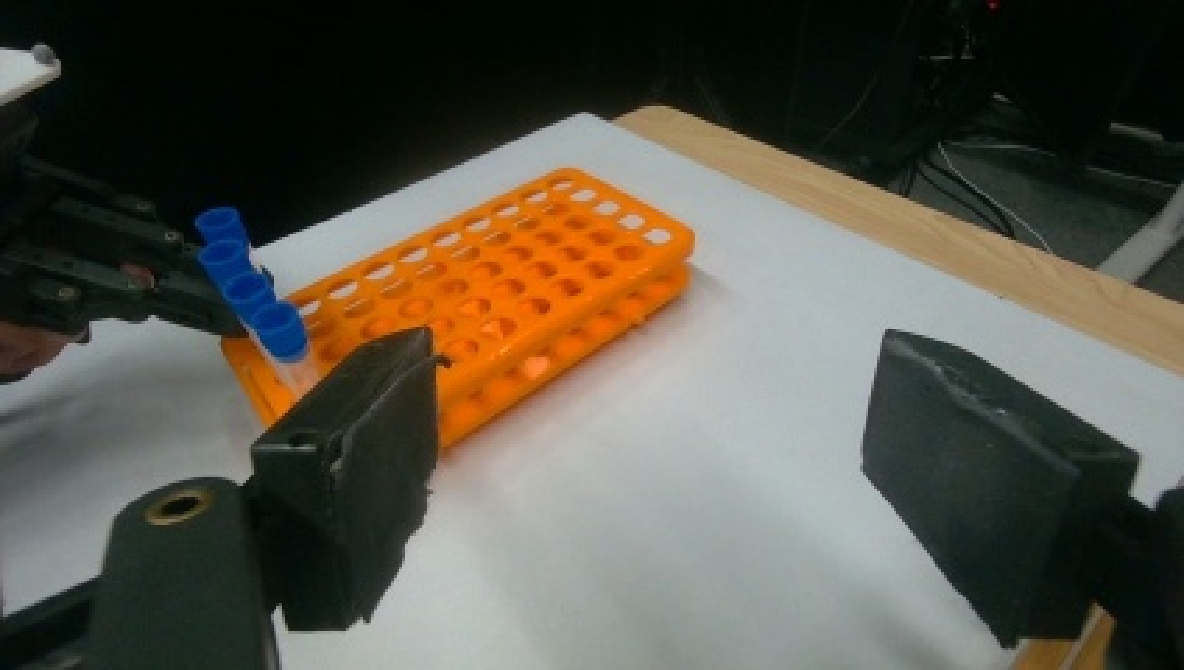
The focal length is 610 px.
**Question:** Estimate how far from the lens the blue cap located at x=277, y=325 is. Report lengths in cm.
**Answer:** About 21.7 centimetres from the camera.

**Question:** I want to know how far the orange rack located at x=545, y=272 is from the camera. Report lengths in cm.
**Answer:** Looks like 34.5 centimetres.

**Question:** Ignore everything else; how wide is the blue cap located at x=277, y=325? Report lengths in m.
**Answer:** roughly 0.016 metres

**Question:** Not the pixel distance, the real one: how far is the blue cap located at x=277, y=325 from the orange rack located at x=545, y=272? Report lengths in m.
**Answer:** Estimated: 0.158 metres.

